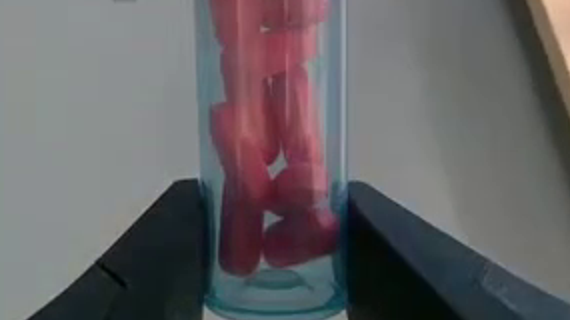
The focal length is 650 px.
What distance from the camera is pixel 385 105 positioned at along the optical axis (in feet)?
1.220

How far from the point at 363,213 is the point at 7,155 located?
0.281 meters

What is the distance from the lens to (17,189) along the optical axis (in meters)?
0.323

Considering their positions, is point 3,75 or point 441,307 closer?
point 441,307

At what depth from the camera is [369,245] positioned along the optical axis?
0.089 metres

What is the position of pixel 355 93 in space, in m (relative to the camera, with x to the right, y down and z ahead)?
(0.039, -0.038, 0.371)

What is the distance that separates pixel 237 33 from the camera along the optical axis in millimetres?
91

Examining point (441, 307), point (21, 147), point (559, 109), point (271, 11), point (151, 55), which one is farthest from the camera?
point (559, 109)

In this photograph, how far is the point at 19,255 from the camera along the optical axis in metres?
0.312

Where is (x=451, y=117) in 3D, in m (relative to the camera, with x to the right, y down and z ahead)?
(0.092, -0.025, 0.376)

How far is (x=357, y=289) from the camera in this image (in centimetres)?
9.6

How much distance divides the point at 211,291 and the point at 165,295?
0.029 metres

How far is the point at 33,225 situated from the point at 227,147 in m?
0.254

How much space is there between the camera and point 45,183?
326 millimetres

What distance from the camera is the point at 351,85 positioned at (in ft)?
1.224

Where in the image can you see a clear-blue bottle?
(273, 91)

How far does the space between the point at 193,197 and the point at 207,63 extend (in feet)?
0.067

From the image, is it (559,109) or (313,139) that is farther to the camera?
(559,109)
